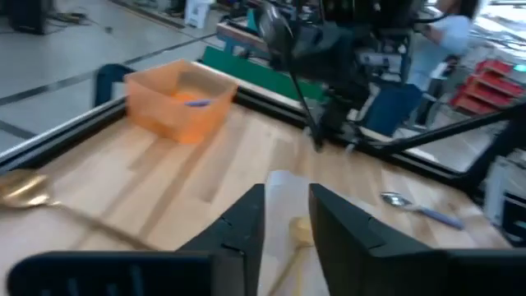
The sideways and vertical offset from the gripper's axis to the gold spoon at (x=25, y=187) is 232 millimetres left and 60 millimetres down.
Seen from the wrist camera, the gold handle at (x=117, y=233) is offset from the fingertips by 151 millimetres left.
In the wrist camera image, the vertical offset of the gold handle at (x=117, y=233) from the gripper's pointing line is 106 millimetres down.
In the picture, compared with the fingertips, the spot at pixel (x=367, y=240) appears lower.
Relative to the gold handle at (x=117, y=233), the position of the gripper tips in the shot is higher.
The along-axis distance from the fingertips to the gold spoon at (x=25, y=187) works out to 119 millimetres.
